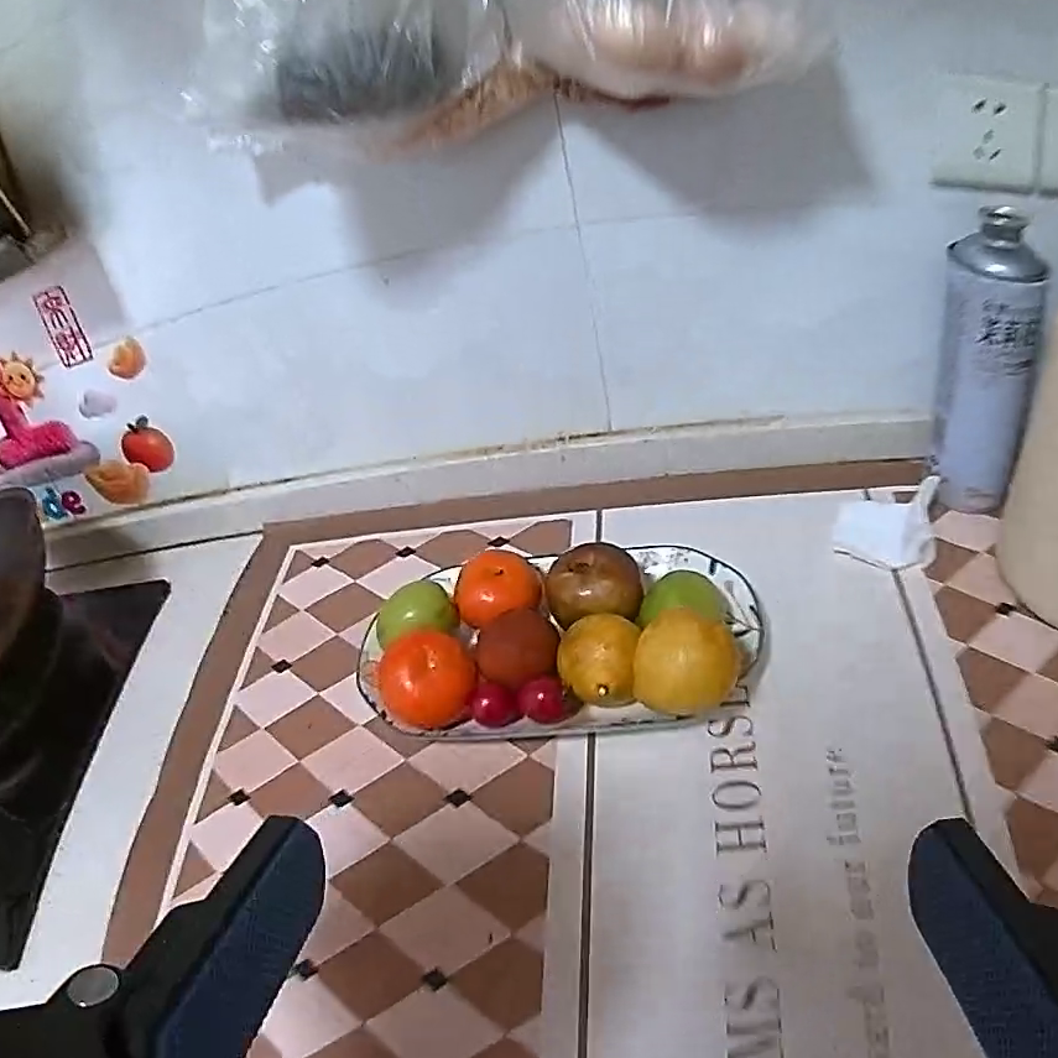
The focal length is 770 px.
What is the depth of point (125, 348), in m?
0.550
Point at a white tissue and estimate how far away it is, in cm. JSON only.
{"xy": [882, 533], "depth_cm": 56.0}
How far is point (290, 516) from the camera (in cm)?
68.3
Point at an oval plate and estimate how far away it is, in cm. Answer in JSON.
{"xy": [642, 723], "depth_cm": 45.6}
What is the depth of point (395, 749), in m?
0.496
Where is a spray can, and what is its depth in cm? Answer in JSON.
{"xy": [993, 338], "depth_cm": 46.8}
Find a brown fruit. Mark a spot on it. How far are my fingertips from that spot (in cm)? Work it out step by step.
Where the fingertips would meet: at (619, 822), depth ≈ 12.9 cm
Brown fruit: at (594, 578), depth ≈ 49.2 cm
Ahead = object depth - fingertip depth = 49.2 - 12.9 = 36.3 cm
Right of the fingertips ≈ -1.3 cm
Down from the fingertips ≈ -5.8 cm
Distance = √(ahead² + right² + down²) = √(36.3² + (-1.3)² + (-5.8)²) = 36.8 cm
